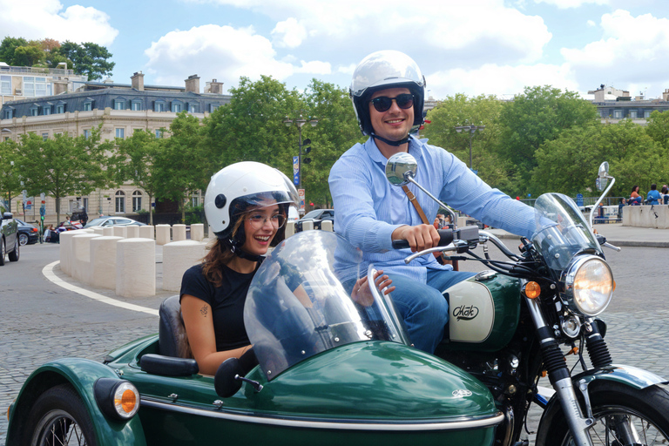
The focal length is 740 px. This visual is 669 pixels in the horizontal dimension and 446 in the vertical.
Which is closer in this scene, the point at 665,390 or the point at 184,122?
the point at 665,390

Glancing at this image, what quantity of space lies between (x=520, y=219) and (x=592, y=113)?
64922 millimetres

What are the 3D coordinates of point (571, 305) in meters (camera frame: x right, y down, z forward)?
(0.75, 0.26, 2.35)

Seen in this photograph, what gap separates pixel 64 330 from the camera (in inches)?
317

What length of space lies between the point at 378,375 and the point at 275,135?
48.2 metres

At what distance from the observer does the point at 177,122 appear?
6128 cm

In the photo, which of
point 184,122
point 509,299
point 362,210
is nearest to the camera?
point 509,299

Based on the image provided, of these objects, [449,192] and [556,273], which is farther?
[449,192]

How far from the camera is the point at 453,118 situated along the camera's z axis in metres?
71.0

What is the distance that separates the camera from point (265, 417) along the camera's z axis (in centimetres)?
224

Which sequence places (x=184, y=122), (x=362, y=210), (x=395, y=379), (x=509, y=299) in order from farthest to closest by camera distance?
(x=184, y=122)
(x=362, y=210)
(x=509, y=299)
(x=395, y=379)

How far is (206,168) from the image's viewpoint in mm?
57375

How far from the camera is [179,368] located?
2.61 m

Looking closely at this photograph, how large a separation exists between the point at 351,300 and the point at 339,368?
1.07 feet

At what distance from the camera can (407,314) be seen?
2.68 metres

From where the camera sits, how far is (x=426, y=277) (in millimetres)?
3107

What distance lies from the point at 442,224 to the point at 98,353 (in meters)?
20.7

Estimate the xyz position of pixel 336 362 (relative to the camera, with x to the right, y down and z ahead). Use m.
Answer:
(0.01, 0.41, 2.19)

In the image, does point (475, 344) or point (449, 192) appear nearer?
point (475, 344)

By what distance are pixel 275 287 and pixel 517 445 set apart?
3.32 ft

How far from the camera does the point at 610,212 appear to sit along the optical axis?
1519 inches

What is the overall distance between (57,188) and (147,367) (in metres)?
57.8

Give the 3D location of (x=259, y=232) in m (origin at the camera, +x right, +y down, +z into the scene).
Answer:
(-0.31, 0.04, 3.08)
